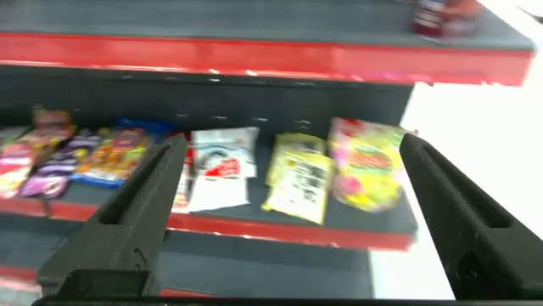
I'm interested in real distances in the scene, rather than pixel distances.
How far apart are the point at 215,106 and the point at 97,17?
406 mm

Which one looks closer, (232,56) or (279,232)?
(232,56)

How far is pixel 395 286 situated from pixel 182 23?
107.6 cm

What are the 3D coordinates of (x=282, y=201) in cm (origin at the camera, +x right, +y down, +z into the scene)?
(2.3, 10.9, 65.9)

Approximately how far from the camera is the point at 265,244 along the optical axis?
40.48 inches

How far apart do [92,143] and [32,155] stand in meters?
0.146

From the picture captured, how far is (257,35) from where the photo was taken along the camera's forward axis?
0.338m

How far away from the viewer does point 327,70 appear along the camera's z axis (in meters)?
0.335

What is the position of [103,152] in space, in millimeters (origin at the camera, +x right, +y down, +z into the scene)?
(-464, -6, 761)

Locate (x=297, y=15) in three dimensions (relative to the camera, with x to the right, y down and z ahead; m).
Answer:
(0.035, -0.197, 0.394)

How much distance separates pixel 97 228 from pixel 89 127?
989 millimetres

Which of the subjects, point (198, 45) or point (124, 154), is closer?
point (198, 45)

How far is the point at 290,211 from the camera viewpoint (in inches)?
25.38

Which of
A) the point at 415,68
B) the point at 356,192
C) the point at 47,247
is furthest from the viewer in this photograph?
the point at 47,247

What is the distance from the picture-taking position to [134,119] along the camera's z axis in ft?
2.823

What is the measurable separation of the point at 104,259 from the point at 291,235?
24.11 inches

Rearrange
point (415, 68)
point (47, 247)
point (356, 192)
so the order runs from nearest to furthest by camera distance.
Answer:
point (415, 68), point (356, 192), point (47, 247)

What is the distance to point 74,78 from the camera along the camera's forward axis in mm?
781

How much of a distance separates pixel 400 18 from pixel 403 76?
0.337 ft

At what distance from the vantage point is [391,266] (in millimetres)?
1061

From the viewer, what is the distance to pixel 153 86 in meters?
0.768

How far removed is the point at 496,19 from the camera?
1.167 feet
